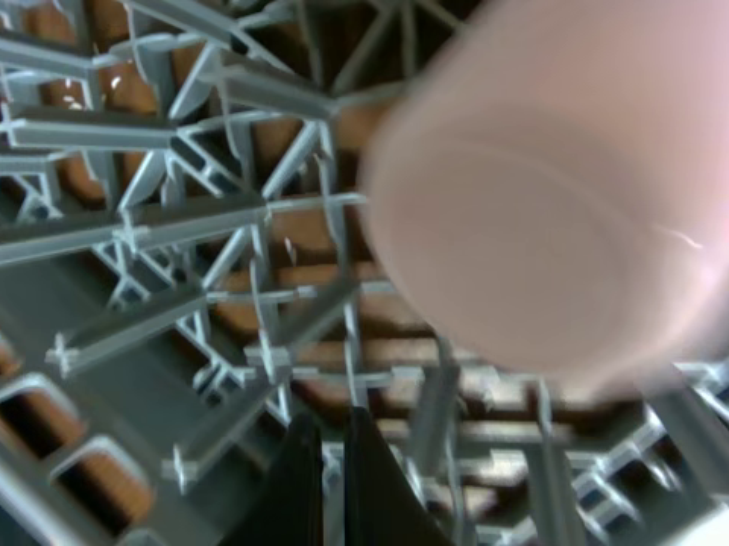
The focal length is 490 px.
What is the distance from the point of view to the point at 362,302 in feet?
0.739

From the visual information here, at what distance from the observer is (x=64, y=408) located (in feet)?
0.655

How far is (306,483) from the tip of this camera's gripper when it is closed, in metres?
0.025

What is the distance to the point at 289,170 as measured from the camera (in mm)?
205

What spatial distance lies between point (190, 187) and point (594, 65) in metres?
0.186

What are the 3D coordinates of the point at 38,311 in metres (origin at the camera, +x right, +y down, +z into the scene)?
(-0.152, 0.018, 0.221)

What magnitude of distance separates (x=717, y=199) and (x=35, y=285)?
0.263 metres

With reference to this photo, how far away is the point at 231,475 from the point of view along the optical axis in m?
0.225

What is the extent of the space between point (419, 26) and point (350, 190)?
2.55 inches

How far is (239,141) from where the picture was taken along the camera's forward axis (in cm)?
20.1

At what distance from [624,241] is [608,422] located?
6.23 inches

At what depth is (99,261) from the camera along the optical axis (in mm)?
252

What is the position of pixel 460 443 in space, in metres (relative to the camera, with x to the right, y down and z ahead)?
(0.041, 0.072, 0.212)

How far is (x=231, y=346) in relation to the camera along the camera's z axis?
0.786ft

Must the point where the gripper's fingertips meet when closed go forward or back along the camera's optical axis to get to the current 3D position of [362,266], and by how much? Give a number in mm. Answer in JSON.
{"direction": "forward", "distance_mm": 119}

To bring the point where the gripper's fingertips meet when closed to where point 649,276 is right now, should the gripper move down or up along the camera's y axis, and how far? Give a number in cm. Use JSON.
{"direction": "up", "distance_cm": 3.4}

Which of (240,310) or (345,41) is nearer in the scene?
(345,41)

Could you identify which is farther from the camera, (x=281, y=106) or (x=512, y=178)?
(x=281, y=106)

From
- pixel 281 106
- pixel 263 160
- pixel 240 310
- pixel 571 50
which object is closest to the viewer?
pixel 571 50

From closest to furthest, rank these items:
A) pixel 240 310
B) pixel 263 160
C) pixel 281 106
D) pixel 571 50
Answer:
pixel 571 50, pixel 281 106, pixel 263 160, pixel 240 310

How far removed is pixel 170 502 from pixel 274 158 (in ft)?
0.488

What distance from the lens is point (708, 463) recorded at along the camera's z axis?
0.124 metres

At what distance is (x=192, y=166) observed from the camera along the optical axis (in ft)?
0.692

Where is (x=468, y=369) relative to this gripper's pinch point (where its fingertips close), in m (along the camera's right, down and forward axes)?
(0.049, 0.006, 0.115)

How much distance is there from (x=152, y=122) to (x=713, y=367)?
23.0cm

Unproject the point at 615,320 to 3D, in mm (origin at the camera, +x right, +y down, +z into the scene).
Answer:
(40, 8, 82)

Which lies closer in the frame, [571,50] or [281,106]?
[571,50]
